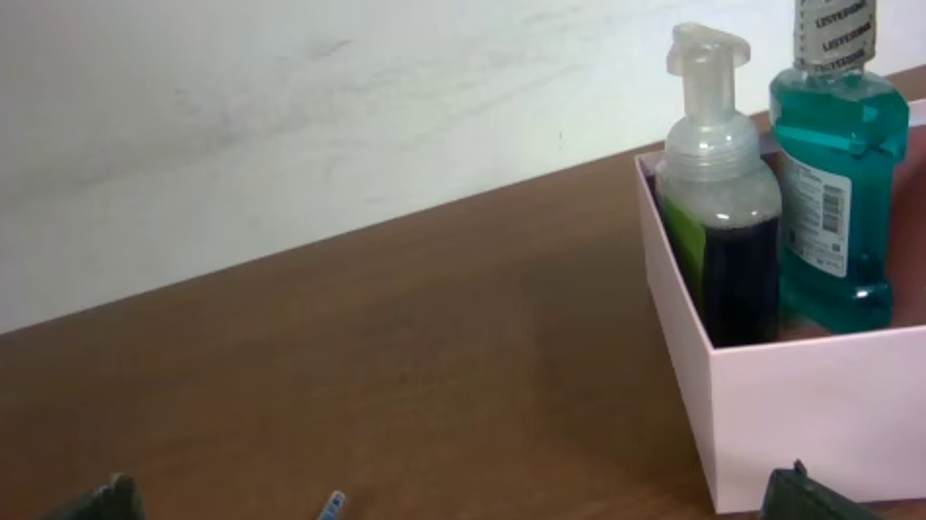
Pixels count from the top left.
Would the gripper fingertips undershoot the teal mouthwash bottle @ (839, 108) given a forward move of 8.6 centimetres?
Yes

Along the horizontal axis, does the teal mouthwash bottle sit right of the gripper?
Yes

